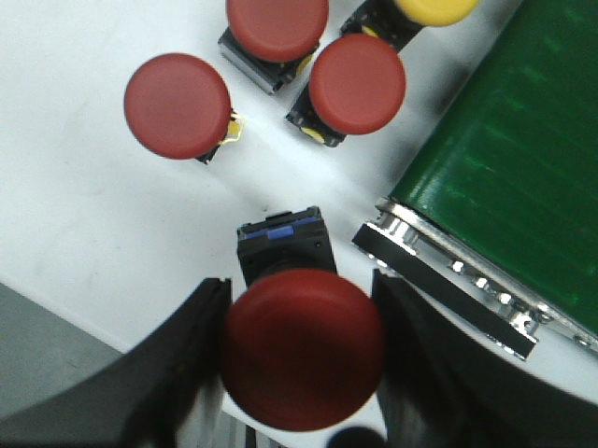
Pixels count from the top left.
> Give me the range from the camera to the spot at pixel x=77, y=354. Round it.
99 cm
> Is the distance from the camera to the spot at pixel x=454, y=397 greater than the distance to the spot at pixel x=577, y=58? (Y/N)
N
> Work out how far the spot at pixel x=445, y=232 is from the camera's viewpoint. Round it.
19 cm
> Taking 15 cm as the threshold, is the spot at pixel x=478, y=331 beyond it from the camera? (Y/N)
Y
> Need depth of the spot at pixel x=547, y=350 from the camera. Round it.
29 cm
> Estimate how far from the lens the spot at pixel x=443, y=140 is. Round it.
19 cm
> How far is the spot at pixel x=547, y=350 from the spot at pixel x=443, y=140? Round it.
18 cm
